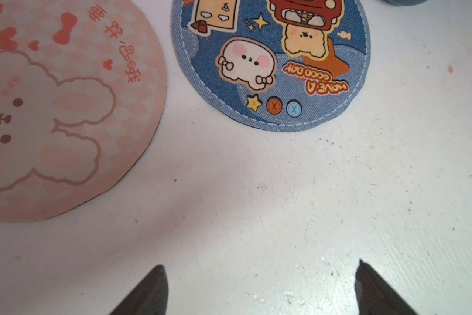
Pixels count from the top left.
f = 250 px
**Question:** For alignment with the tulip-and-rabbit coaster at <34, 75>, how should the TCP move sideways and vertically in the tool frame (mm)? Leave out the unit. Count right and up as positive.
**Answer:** [-164, +45]

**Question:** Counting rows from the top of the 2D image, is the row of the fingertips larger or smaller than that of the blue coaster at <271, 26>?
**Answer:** larger

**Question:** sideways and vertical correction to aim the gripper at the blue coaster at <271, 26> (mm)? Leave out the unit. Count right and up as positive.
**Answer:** [+12, +71]

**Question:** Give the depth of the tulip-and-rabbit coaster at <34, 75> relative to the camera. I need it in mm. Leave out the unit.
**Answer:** 182

